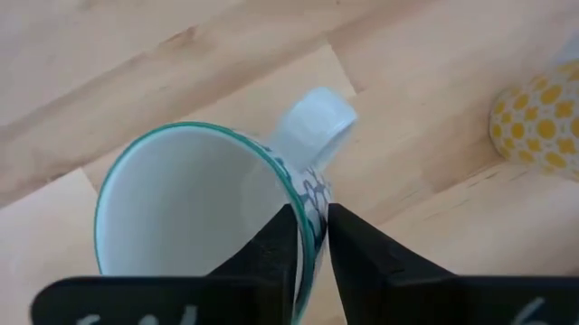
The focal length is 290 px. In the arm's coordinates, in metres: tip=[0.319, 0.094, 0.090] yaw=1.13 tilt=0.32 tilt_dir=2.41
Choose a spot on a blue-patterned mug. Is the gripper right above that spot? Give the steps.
Blue-patterned mug: pixel (184, 206)
Going straight down, the gripper lands at: (315, 214)
Offset right in the picture ≈ -0.056 m
Offset up in the picture ≈ -0.002 m
Picture right, in the arm's axes = (cos(yaw), sin(yaw)) = (cos(1.13), sin(1.13)) = (0.427, 0.904)
Picture up, in the arm's axes = (-sin(yaw), cos(yaw)) = (-0.904, 0.427)
Move = offset right × picture right + offset up × picture up = -0.056 × (0.427, 0.904) + (-0.002) × (-0.904, 0.427) = (-0.022, -0.051) m
Goal = tip + move = (0.319, 0.094) + (-0.022, -0.051) = (0.297, 0.043) m
Distance to move = √((-0.022)² + (-0.051)²) = 0.056 m
Lined up (within 0.02 m)? 0.056 ≥ 0.02, so no
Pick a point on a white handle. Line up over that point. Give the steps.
White handle: pixel (310, 134)
Going straight down, the gripper lands at: (315, 214)
Offset right in the picture ≈ -0.004 m
Offset up in the picture ≈ 0.029 m
Picture right, in the arm's axes = (cos(yaw), sin(yaw)) = (cos(1.13), sin(1.13)) = (0.427, 0.904)
Picture up, in the arm's axes = (-sin(yaw), cos(yaw)) = (-0.904, 0.427)
Move = offset right × picture right + offset up × picture up = -0.004 × (0.427, 0.904) + 0.029 × (-0.904, 0.427) = (-0.028, 0.009) m
Goal = tip + move = (0.319, 0.094) + (-0.028, 0.009) = (0.291, 0.103) m
Distance to move = √((-0.028)² + 0.009²) = 0.029 m
Lined up already (within 0.02 m)? 0.029 ≥ 0.02, so no
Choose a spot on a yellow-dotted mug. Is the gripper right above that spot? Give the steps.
Yellow-dotted mug: pixel (536, 107)
Going straight down, the gripper lands at: (315, 214)
Offset right in the picture ≈ 0.143 m
Offset up in the picture ≈ 0.050 m
Picture right, in the arm's axes = (cos(yaw), sin(yaw)) = (cos(1.13), sin(1.13)) = (0.427, 0.904)
Picture up, in the arm's axes = (-sin(yaw), cos(yaw)) = (-0.904, 0.427)
Move = offset right × picture right + offset up × picture up = 0.143 × (0.427, 0.904) + 0.050 × (-0.904, 0.427) = (0.016, 0.151) m
Goal = tip + move = (0.319, 0.094) + (0.016, 0.151) = (0.335, 0.245) m
Distance to move = √(0.016² + 0.151²) = 0.152 m
Lined up (within 0.02 m)? 0.152 ≥ 0.02, so no
